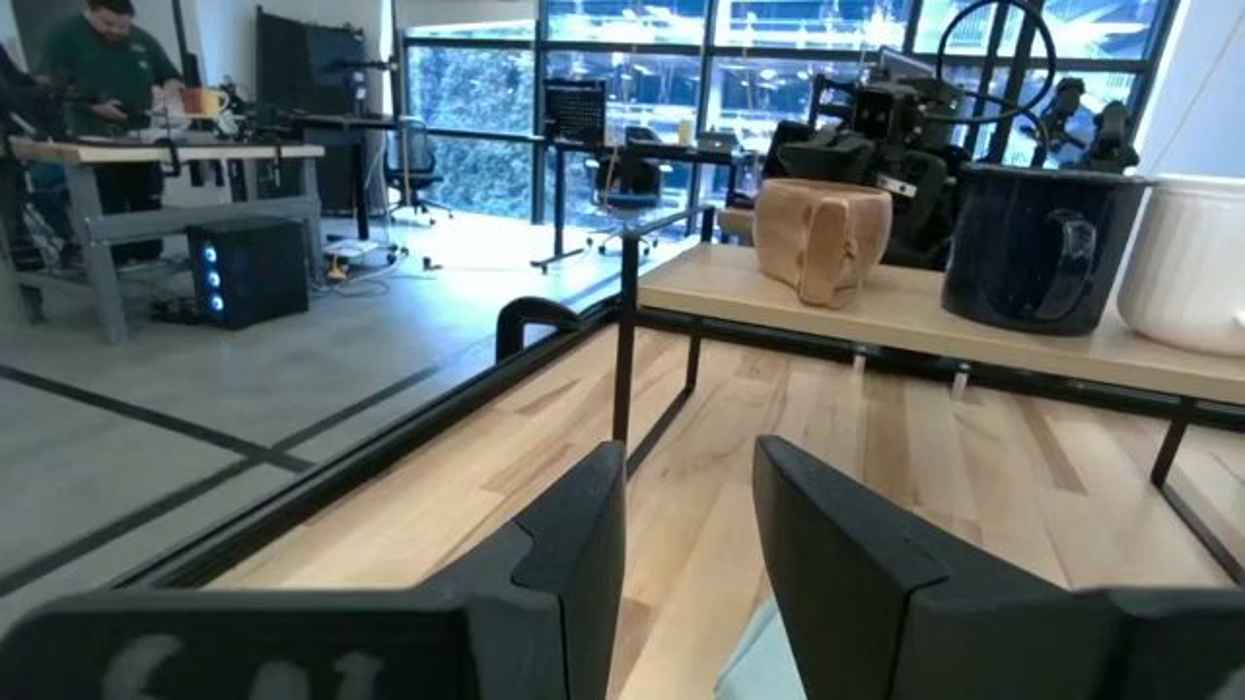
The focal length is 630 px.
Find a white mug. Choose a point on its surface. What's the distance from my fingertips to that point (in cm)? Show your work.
Where the fingertips would meet: pixel (687, 466), depth ~ 11.0 cm
White mug: pixel (1191, 263), depth ~ 30.8 cm
Ahead = object depth - fingertip depth = 30.8 - 11.0 = 19.8 cm
Right of the fingertips ~ 26.8 cm
Down from the fingertips ~ -6.5 cm
Total distance = sqrt(ahead**2 + right**2 + down**2) = sqrt(19.8**2 + 26.8**2 + (-6.5)**2) = 33.9 cm
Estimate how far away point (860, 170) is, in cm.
54.9
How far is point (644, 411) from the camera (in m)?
0.57
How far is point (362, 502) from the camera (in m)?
0.41
